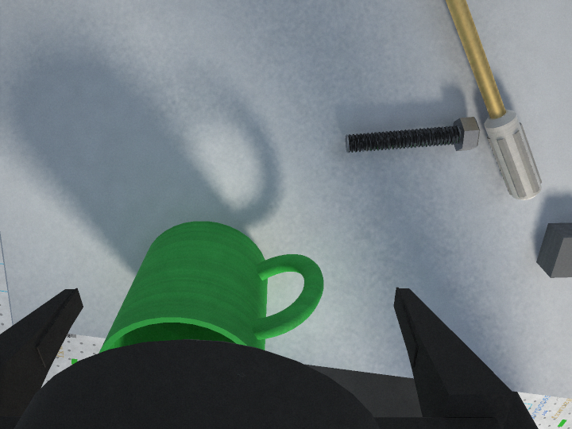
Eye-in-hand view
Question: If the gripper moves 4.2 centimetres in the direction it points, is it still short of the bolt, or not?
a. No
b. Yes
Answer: b. Yes

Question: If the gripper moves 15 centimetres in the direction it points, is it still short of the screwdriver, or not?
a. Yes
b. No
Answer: b. No

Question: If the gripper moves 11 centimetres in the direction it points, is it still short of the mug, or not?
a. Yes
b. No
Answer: b. No

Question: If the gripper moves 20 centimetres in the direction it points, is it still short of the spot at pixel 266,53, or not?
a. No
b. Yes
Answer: a. No

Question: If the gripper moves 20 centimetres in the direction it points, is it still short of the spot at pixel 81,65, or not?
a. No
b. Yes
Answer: a. No

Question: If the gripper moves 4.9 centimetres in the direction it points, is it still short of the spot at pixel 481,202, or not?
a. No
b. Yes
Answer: b. Yes

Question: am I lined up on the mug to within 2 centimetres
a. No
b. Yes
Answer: a. No

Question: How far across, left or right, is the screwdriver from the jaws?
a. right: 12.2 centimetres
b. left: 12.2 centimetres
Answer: a. right: 12.2 centimetres

